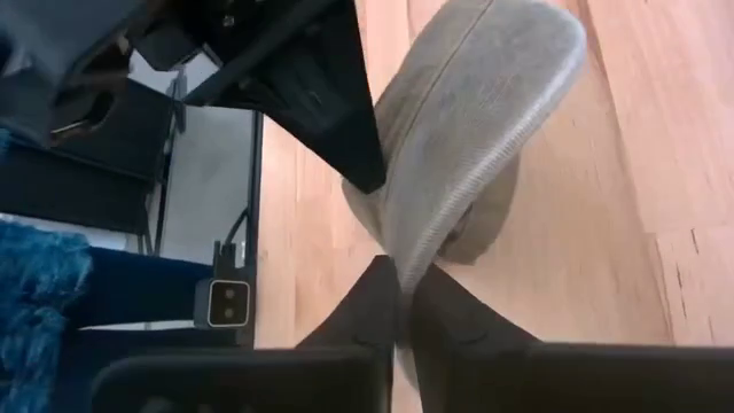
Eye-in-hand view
Q: Tell me by how much pixel [51, 366] is farther from the camera than the hat located at [482, 92]. I need it in millimetres. A rough figure will do.
A: Roughly 520 mm.
Q: Given 200 mm, is pixel [320, 248] nearer the camera than that? Yes or no?
A: No.
Q: So how far is pixel [48, 171] from the hat located at [482, 92]? I need it in millimetres. A rough figure will do.
A: Roughly 2199 mm.
Q: Estimate the extra distance from the camera to pixel [180, 149] compared with pixel [431, 281]. I need it in millimetres. A rough figure will do.
A: Roughly 2049 mm.
Q: What's the depth of pixel [536, 148] in this frame? I need it in millimetres. A rough figure will do.
A: Roughly 259 mm.
Q: Of pixel [48, 171] and pixel [626, 250], is the latter farther from the camera? Yes or no?
A: No.
Q: Let me check the distance from pixel [320, 248] to pixel [431, 281]. I need it in millimetres. A rough figure will do.
A: Roughly 272 mm.
